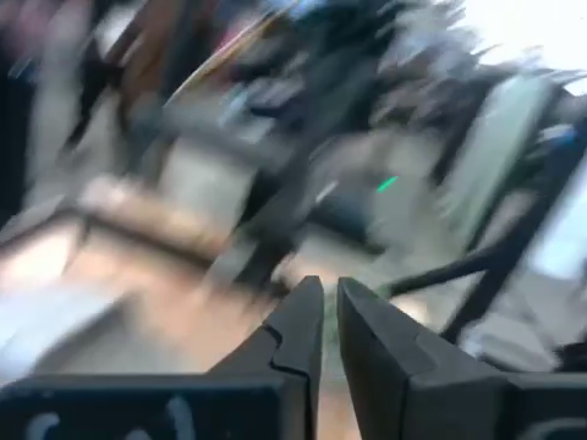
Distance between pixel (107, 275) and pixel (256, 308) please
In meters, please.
About 0.243 meters.

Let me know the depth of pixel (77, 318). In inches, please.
I'd estimate 20.7 inches.

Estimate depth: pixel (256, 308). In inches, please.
The camera is 26.3 inches from pixel (256, 308).

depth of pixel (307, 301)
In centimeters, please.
The depth is 8.7 centimeters.

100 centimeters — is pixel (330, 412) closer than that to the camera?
yes

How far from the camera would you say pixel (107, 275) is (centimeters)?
Its depth is about 61.9 centimeters.

